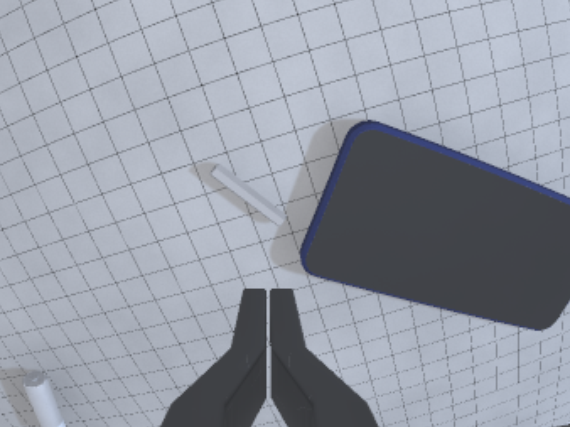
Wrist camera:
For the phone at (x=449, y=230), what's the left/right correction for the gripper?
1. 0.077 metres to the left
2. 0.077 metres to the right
2.
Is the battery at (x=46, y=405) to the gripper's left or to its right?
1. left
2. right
1.
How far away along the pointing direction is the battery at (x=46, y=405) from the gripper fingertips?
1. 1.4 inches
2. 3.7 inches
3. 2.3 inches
3.
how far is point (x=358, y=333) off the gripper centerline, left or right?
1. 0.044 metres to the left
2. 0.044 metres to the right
2.
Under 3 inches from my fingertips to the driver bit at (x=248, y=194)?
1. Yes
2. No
1.
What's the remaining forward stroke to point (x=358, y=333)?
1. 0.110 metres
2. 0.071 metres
2.
